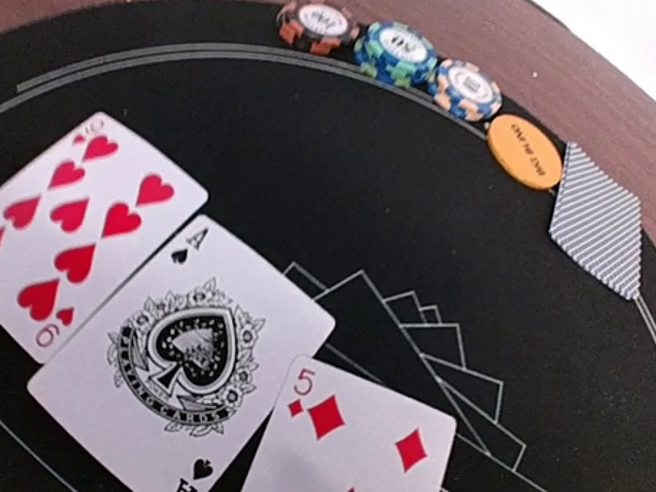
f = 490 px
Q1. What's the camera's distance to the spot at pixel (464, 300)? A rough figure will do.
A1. 0.19 meters

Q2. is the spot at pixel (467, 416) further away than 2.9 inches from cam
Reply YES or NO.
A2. YES

